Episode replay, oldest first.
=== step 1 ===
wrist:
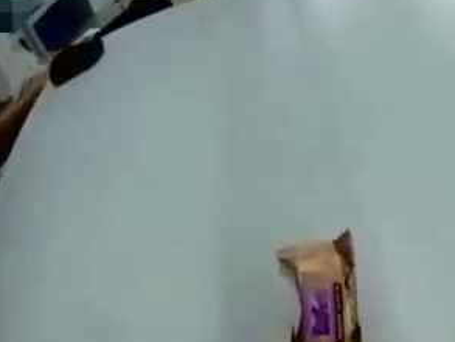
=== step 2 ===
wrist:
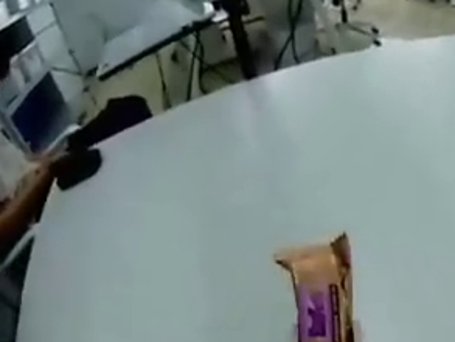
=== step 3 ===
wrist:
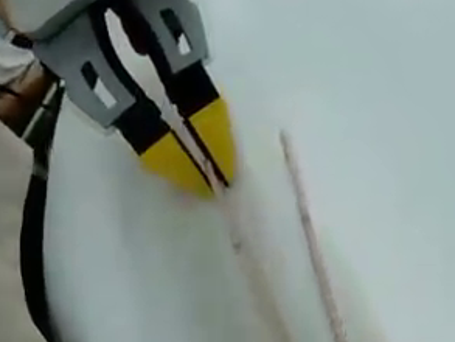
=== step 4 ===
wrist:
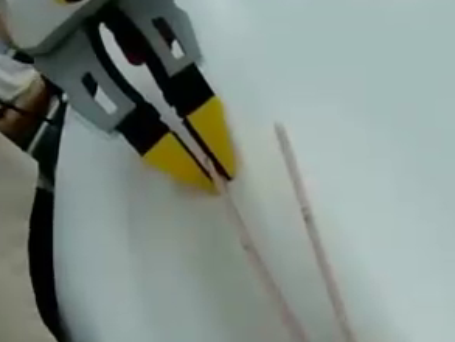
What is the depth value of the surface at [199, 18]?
I'd estimate 349 mm.

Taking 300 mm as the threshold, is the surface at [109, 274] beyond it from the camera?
no

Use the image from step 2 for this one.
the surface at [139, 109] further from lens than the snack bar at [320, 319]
yes

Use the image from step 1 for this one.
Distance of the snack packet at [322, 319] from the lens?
I'd say 129 mm.

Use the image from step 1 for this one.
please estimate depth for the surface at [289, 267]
Its depth is about 155 mm.

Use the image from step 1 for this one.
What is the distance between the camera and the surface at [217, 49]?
326 mm or so.

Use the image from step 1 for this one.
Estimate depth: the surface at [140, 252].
Approximately 205 mm.

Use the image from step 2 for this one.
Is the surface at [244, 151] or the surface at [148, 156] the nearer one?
Should be the surface at [244, 151].

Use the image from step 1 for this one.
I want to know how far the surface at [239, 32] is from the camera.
Somewhere near 337 mm.

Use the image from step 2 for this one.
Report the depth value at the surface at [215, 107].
Maybe 529 mm.

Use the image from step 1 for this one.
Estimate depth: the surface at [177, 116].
About 276 mm.

